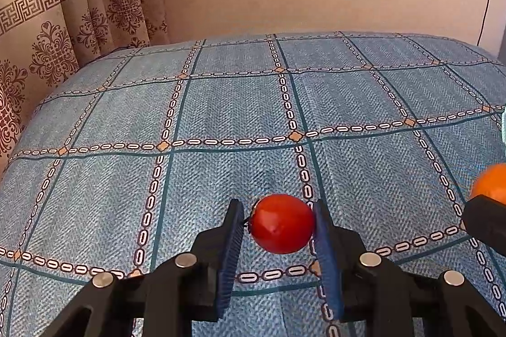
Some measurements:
Prompt: With pixel x growing to the right, is the x of the red tomato at pixel (x=279, y=222) minus the x of the orange fruit at pixel (x=504, y=184) negative or positive?
Response: negative

Prompt: If this image were projected onto a see-through screen, is the orange fruit at pixel (x=504, y=184) on the left or right for viewers on the projector's side?
Response: right

